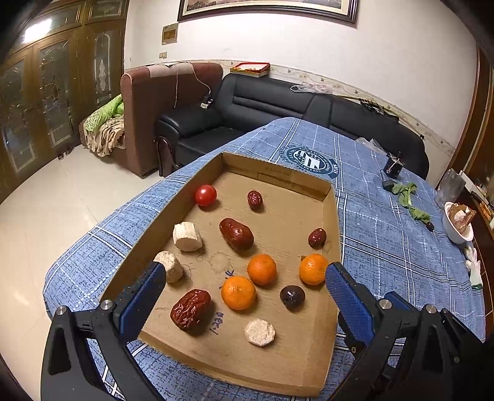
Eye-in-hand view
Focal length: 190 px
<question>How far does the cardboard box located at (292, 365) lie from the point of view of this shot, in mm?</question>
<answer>approximately 131 mm</answer>
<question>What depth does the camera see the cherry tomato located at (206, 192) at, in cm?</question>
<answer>approximately 25.6 cm</answer>
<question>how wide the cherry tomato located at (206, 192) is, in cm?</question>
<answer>approximately 3.0 cm</answer>
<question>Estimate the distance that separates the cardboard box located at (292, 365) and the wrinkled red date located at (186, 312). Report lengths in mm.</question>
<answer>approximately 114 mm</answer>
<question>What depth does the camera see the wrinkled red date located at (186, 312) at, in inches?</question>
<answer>approximately 5.4 in</answer>
